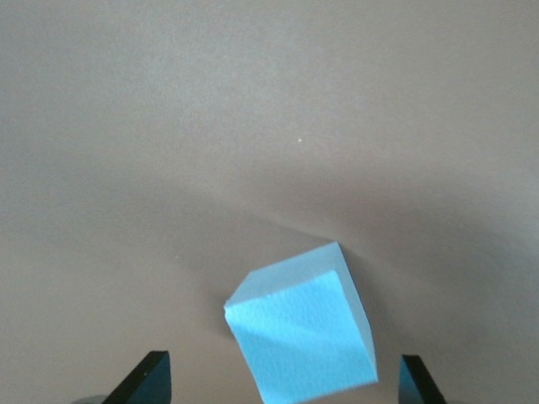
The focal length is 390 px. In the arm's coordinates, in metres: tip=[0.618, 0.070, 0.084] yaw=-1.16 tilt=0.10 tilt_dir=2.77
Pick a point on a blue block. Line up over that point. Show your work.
Blue block: pixel (297, 319)
Going straight down, the gripper lands at: (289, 361)
Error right in the image ≈ 0.003 m
Error up in the image ≈ 0.020 m
Image right, in the arm's axes = (cos(yaw), sin(yaw)) = (cos(-1.16), sin(-1.16)) = (0.399, -0.917)
Image up, in the arm's axes = (-sin(yaw), cos(yaw)) = (0.917, 0.399)
Move = error right * image right + error up * image up = 0.003 * (0.399, -0.917) + 0.020 * (0.917, 0.399) = (0.020, 0.005) m
Goal = tip + move = (0.618, 0.070) + (0.020, 0.005) = (0.638, 0.075) m
Distance to move = sqrt(0.020^2 + 0.005^2) = 0.021 m
Lined up to begin with (within 0.02 m)? 0.021 >= 0.02, so no
